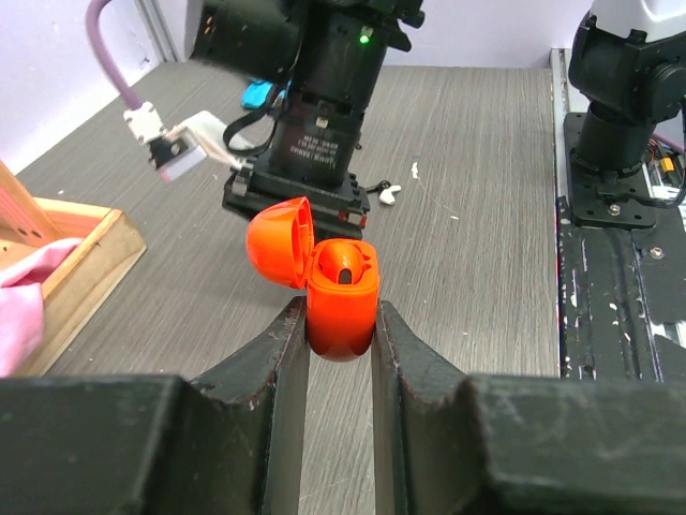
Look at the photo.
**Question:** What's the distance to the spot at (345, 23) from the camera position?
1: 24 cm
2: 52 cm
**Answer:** 1

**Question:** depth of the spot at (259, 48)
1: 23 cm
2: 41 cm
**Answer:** 1

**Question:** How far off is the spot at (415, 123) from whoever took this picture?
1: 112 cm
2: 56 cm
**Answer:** 2

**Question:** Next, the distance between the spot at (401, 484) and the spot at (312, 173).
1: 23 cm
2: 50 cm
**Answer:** 1

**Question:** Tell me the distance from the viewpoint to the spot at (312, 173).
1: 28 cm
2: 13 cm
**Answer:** 1

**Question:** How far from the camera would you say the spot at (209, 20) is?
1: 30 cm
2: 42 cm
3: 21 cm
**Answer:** 3

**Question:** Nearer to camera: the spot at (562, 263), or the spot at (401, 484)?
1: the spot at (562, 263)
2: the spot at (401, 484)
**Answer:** 2

